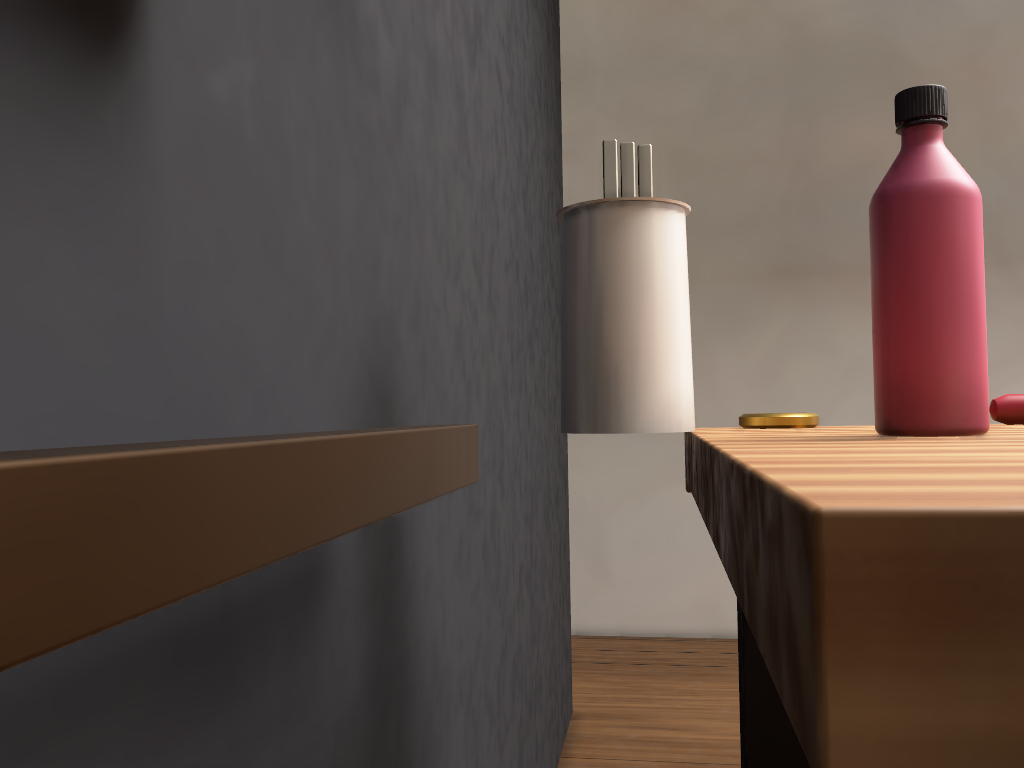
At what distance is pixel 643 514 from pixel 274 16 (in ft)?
8.672

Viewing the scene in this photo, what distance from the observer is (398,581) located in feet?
2.575

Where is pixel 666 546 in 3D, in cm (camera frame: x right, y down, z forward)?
(51.6, 54.3, 302.6)

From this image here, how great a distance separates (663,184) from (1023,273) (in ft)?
3.850

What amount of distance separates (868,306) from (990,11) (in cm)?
102.1

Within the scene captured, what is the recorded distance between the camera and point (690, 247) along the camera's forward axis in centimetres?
304.2

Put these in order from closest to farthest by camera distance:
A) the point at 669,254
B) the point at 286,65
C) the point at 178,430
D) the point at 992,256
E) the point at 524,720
the point at 178,430 → the point at 286,65 → the point at 669,254 → the point at 524,720 → the point at 992,256

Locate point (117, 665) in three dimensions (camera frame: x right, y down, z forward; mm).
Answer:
(-164, 117, 377)

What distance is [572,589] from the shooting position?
3.071m

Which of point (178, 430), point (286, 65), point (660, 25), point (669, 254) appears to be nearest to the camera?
point (178, 430)

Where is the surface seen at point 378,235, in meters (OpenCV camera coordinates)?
(-0.110, -0.123, 0.749)

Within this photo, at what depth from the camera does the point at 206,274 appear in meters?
0.459

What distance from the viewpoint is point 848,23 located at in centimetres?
298.3

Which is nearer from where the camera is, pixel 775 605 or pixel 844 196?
pixel 775 605

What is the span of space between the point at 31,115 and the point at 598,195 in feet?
9.373

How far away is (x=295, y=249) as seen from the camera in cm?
57.4

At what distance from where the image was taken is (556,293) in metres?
2.117

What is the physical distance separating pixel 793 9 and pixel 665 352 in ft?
8.982

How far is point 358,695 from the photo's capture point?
0.675m

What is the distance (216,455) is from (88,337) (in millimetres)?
146

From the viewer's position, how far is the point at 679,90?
3.063 m

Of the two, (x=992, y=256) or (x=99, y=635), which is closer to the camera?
(x=99, y=635)

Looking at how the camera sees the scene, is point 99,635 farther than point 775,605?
Yes
